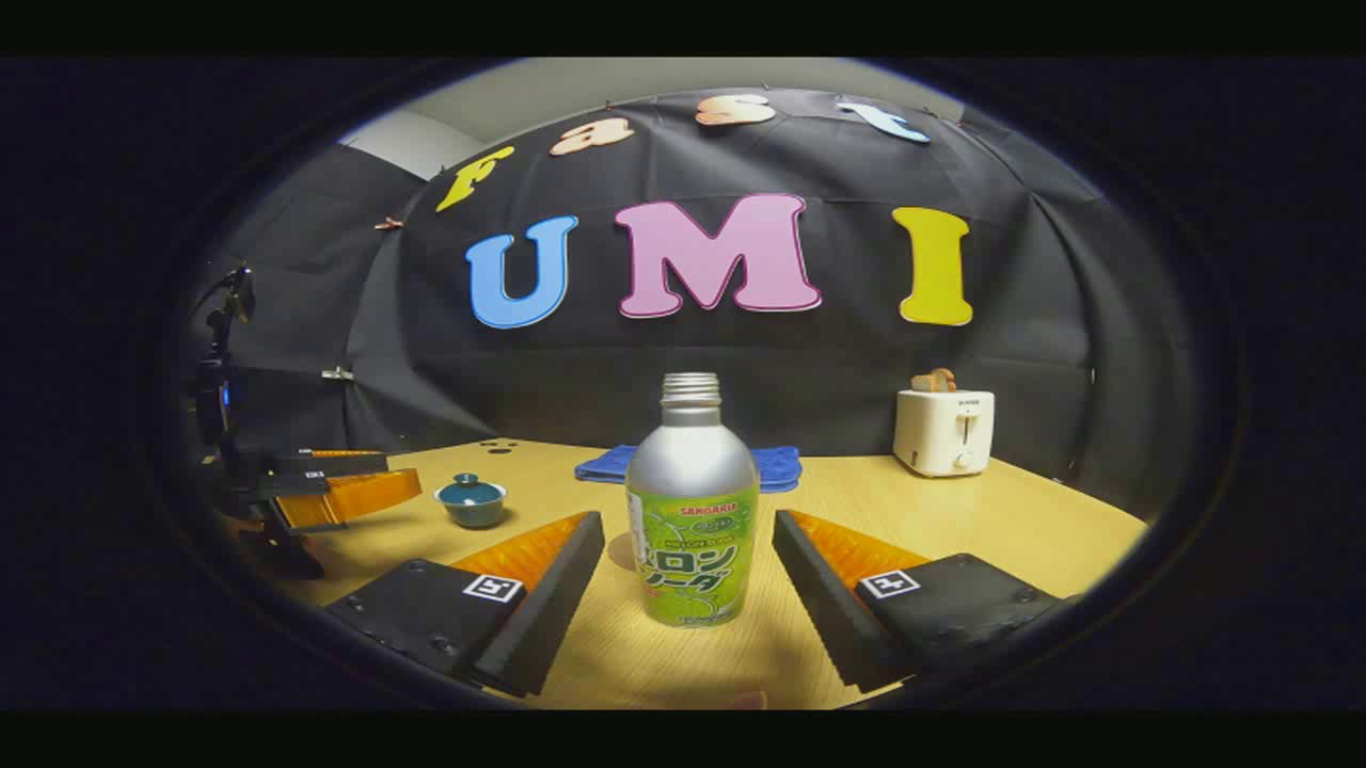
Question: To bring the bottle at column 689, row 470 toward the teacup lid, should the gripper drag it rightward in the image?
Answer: No.

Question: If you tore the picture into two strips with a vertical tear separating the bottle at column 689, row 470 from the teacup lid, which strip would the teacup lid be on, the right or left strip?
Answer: Left.

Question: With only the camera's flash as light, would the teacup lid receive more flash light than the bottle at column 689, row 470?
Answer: No.

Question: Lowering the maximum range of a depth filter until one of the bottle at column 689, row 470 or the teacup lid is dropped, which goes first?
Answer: The teacup lid.

